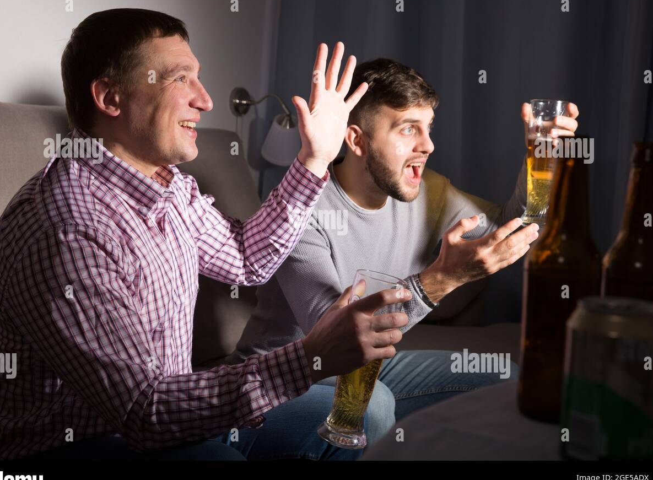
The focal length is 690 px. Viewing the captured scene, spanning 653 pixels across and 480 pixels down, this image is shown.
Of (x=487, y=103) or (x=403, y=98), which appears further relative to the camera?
(x=487, y=103)

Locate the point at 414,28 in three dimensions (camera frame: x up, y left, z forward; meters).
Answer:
(0.89, -0.37, 2.93)

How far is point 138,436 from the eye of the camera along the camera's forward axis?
3.28 ft

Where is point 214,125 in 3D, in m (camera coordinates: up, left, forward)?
(0.46, 0.45, 2.79)

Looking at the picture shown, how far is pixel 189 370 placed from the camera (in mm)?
1348

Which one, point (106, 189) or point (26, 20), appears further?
point (26, 20)

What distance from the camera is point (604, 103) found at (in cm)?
251

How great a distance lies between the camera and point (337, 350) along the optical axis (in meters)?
0.97

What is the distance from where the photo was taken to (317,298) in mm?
1646

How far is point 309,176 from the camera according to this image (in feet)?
4.95

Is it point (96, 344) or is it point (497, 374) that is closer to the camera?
point (96, 344)

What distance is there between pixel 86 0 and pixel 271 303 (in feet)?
3.76

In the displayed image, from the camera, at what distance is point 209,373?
105 centimetres

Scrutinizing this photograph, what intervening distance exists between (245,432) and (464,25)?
197 cm

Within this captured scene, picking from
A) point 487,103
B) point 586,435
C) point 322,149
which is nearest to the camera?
point 586,435

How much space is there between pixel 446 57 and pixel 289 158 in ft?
2.43

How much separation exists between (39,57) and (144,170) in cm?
91

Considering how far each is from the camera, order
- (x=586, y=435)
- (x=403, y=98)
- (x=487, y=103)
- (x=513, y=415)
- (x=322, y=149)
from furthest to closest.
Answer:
1. (x=487, y=103)
2. (x=403, y=98)
3. (x=322, y=149)
4. (x=513, y=415)
5. (x=586, y=435)

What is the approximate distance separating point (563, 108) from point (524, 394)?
85 centimetres

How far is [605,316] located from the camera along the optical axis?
0.52 meters

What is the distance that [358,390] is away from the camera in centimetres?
107

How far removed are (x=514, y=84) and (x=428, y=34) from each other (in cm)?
43

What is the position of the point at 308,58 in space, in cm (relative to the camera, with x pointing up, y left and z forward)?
(82, 8, 312)
